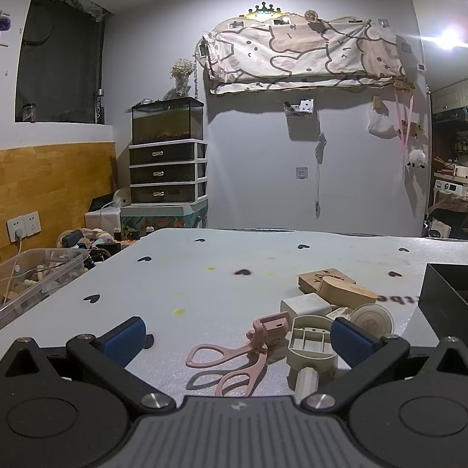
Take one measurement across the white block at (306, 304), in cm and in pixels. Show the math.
Actual span ≈ 6.2 cm
Endpoints: (280, 307), (328, 303)
Span in the image = √((328 − 280)² + (307 − 303)²) = 48 px
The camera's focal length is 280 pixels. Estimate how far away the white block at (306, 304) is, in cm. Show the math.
Distance from the camera = focal length × actual span / span in the image = 280 × 6.2 / 48 = 36.2 cm
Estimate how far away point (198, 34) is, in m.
1.140
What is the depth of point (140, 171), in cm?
122.3
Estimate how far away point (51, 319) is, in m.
0.350
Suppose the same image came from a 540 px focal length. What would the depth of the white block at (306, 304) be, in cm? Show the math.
Distance from the camera = focal length × actual span / span in the image = 540 × 6.2 / 48 = 69.8 cm
